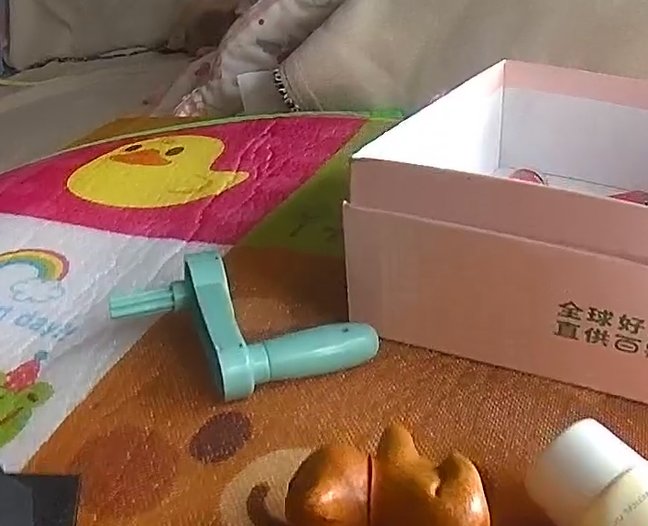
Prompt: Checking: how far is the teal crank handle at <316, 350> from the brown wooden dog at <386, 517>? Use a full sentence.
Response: The 3D distance between the teal crank handle at <316, 350> and the brown wooden dog at <386, 517> comes to 8.3 centimetres.

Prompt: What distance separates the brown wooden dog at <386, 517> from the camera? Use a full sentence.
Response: The brown wooden dog at <386, 517> sits 14.9 centimetres from the camera.

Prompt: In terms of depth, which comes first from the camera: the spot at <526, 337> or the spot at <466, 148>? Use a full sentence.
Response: Between the spot at <526, 337> and the spot at <466, 148>, the lens is nearest to the spot at <526, 337>.

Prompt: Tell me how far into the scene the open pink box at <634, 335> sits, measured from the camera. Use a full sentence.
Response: The z-distance from the camera to the open pink box at <634, 335> is 19.9 centimetres.

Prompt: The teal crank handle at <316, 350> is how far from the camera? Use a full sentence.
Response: From the viewpoint of this photo, the teal crank handle at <316, 350> is 22.5 centimetres away.

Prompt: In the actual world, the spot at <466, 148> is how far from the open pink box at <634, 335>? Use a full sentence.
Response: The real-world distance between the spot at <466, 148> and the open pink box at <634, 335> is approximately 16.2 centimetres.

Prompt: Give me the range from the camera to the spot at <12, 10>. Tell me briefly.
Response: The spot at <12, 10> sits 139.8 centimetres from the camera.

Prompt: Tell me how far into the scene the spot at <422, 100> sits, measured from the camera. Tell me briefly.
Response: The depth of the spot at <422, 100> is 51.5 centimetres.

